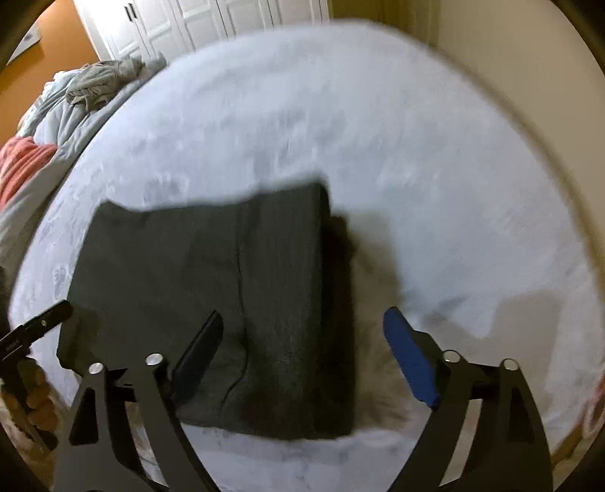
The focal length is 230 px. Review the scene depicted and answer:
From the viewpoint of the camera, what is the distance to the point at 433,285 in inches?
6.32

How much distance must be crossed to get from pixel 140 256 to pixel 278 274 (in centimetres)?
16.7

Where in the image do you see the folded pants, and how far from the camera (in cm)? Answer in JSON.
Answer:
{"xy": [212, 302], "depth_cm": 17.2}

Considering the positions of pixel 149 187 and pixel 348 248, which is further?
pixel 149 187

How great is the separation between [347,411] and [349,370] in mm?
31

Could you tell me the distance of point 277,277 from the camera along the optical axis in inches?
6.48

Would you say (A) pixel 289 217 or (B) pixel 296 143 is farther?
(B) pixel 296 143

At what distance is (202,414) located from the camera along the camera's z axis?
0.126 metres

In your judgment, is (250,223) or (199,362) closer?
(199,362)

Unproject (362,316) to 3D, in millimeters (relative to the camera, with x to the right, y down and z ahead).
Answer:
(44, 51, 159)

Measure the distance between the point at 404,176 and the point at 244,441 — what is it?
0.908ft

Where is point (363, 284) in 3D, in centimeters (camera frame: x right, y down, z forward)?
(4.7, 2.9, 17.0)

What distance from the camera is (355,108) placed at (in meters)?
0.290

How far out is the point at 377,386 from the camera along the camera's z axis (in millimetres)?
133

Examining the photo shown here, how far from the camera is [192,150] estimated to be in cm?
29.8

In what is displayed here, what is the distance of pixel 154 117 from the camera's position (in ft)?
1.417

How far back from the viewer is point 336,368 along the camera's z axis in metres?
0.140

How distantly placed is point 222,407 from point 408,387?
130mm
